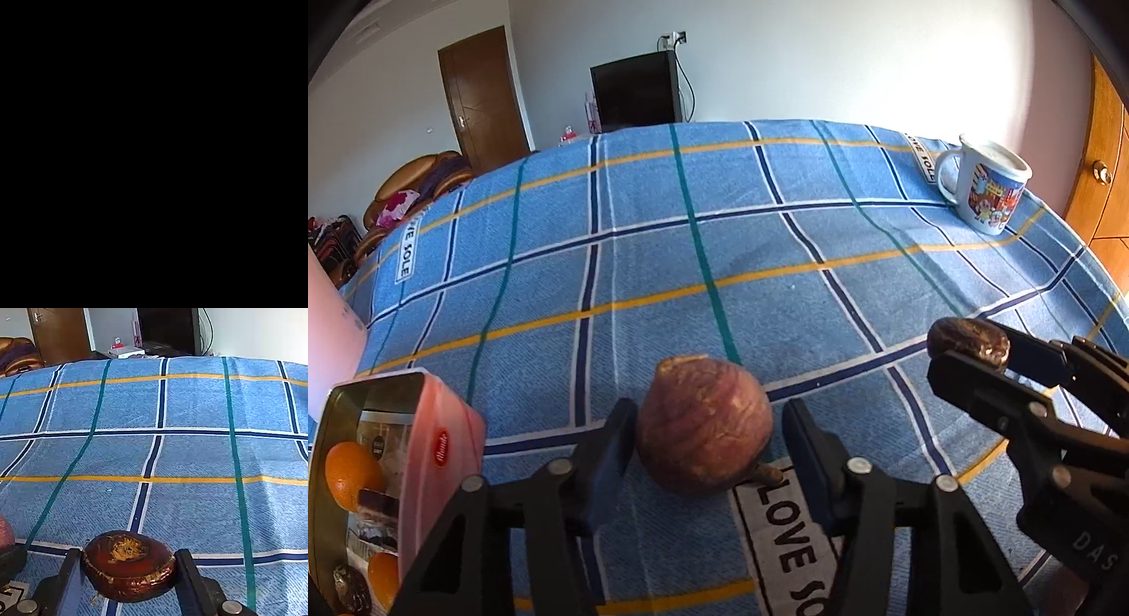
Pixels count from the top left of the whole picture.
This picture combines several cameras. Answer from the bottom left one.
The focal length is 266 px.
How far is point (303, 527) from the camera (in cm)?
15.7
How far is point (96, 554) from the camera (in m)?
0.110
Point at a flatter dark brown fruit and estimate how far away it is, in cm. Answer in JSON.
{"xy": [129, 564], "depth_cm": 10.4}
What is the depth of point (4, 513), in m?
0.216
